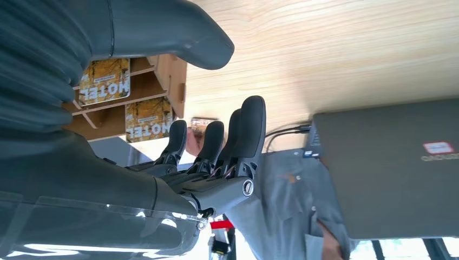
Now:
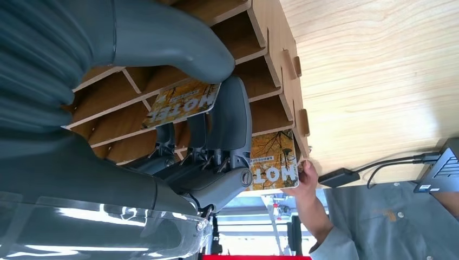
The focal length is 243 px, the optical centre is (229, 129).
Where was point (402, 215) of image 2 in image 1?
[300, 177]
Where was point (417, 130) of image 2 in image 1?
[293, 106]
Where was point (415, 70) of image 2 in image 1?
[280, 60]
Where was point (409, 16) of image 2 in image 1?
[267, 20]
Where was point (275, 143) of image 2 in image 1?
[159, 107]
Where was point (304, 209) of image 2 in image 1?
hidden
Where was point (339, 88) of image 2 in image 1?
[229, 70]
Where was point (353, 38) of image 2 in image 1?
[232, 32]
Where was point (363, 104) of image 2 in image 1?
[250, 84]
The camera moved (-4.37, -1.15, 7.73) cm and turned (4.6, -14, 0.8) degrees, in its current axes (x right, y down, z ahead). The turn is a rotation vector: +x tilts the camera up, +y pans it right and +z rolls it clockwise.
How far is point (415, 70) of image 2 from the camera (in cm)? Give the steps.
Match in image 1: (280, 60)
Lens distortion: small
With the camera's turn undone = (280, 60) rotated by (-4.6, 14, -0.8) degrees = (344, 75)
Disparity in x = 344 - 415 = -71 px
Pixels from centre = 344 - 229 = 115 px
Depth = (focal length · move right - pixels from centre · move ahead) / disparity = (243 · (-4.37) - 115 · 7.73) / (-71) = (-1061.91 - 888.95) / (-71) = -1950.86 / (-71) = 27.5 cm
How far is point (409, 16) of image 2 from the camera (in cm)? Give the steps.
Match in image 1: (267, 20)
Lens distortion: small
With the camera's turn undone = (267, 20) rotated by (-4.6, 14, -0.8) degrees = (328, 35)
Disparity in x = 328 - 409 = -81 px
Pixels from centre = 328 - 229 = 99 px
Depth = (focal length · move right - pixels from centre · move ahead) / disparity = (243 · (-4.37) - 99 · 7.73) / (-81) = (-1061.91 - 765.27) / (-81) = -1827.18 / (-81) = 22.6 cm
